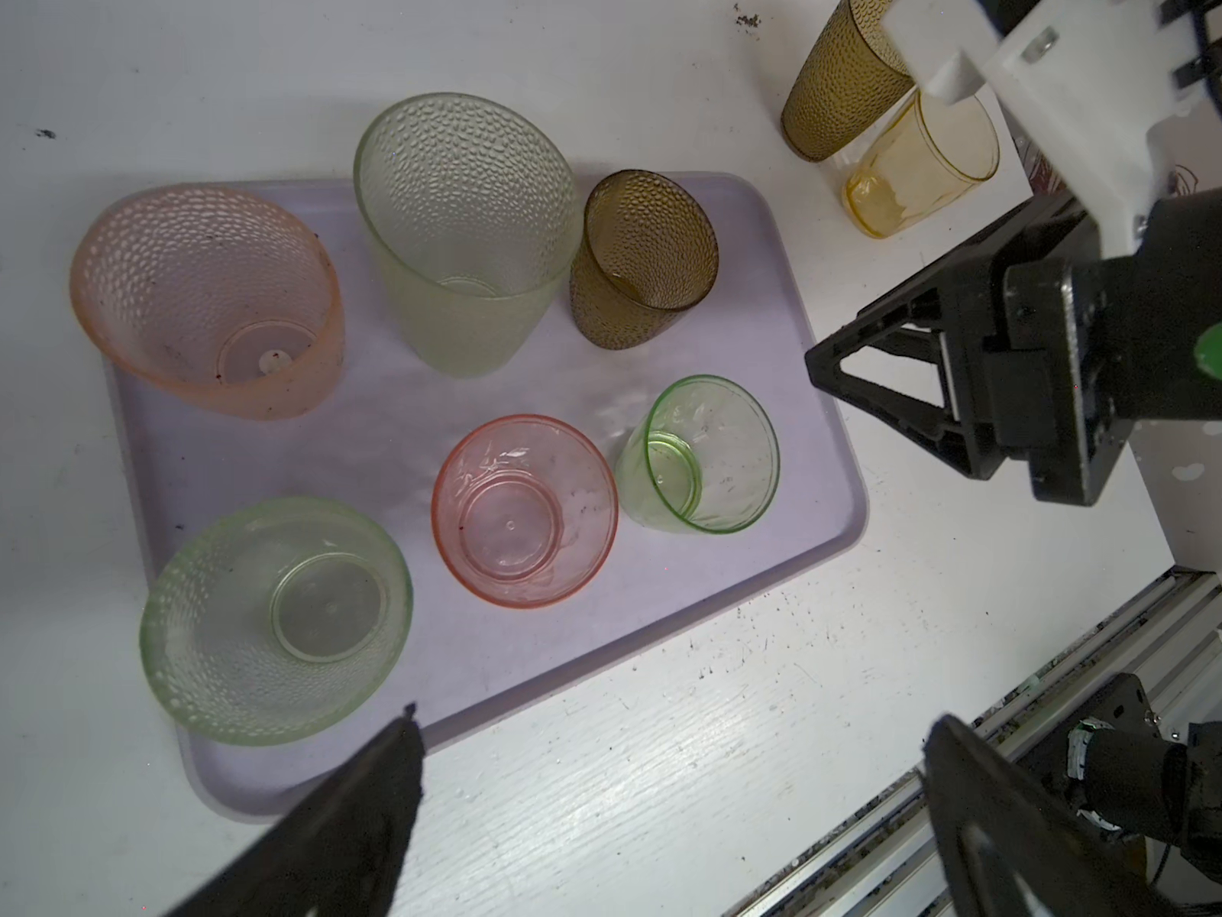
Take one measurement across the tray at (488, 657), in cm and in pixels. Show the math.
Real size: about 38.9 cm
Edge pixels: (141, 540), (805, 315)
Size in pixels = sqrt((805 - 141)^2 + (540 - 315)^2) = 701 px
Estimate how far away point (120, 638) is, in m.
0.211
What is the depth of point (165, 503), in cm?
22.4
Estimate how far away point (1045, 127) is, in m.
0.139
